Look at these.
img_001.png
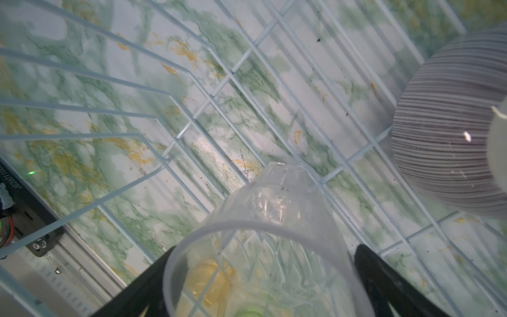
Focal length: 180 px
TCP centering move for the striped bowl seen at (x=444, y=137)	3.6 inches to the right, 2.1 inches up
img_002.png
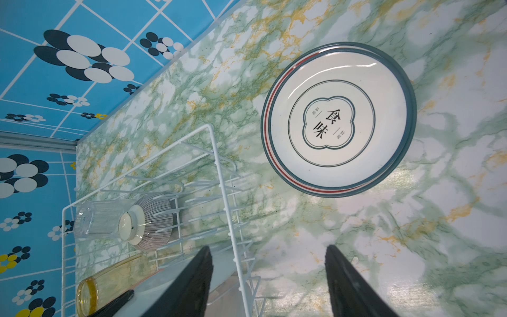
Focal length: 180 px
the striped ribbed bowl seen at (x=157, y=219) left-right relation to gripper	left
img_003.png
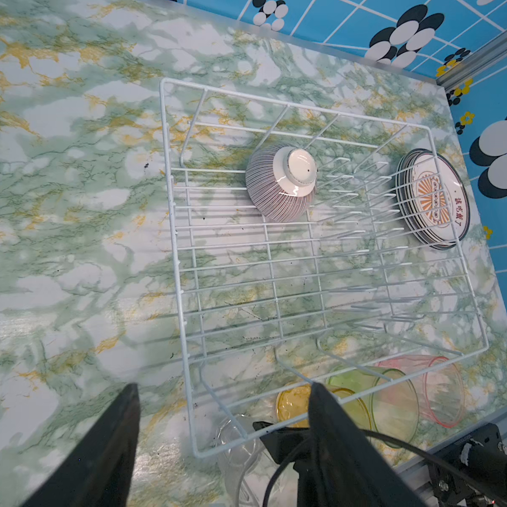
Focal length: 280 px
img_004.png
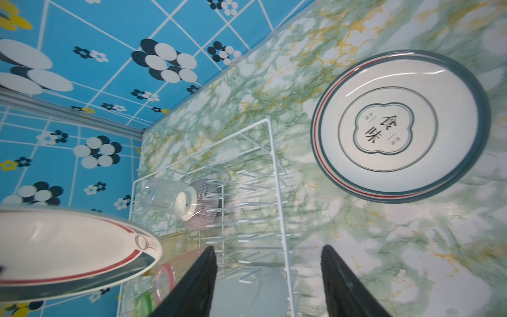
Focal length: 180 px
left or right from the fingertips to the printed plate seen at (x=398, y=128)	right
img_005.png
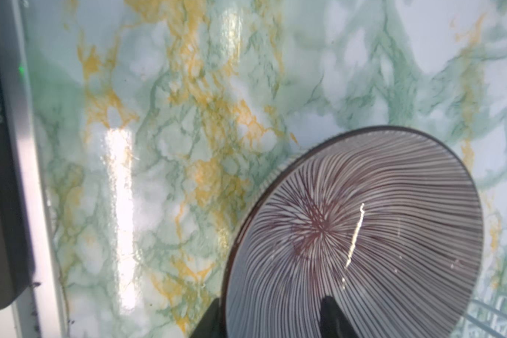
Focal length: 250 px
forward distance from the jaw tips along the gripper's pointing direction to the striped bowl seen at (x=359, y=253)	1.7 inches
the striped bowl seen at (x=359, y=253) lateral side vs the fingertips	right
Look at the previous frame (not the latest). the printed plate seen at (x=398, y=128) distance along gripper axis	6.5 inches
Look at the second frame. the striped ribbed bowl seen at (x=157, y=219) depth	13.4 inches
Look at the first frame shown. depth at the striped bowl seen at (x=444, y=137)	3.6 inches
